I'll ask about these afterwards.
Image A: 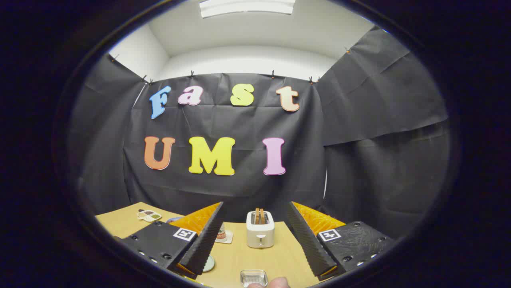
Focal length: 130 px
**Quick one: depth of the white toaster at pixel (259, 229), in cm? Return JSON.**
{"estimate_cm": 41.9}

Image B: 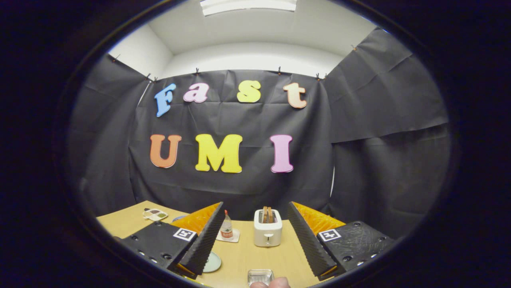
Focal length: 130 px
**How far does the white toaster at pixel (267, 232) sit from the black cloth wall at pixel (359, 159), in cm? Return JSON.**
{"estimate_cm": 64.8}

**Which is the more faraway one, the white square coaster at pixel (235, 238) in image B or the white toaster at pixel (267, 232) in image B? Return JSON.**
{"estimate": "white square coaster"}

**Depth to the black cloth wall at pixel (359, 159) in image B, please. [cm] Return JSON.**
{"estimate_cm": 57.3}

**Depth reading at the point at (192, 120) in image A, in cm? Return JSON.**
{"estimate_cm": 91.9}

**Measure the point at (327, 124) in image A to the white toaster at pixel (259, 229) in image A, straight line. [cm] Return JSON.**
{"estimate_cm": 90.4}

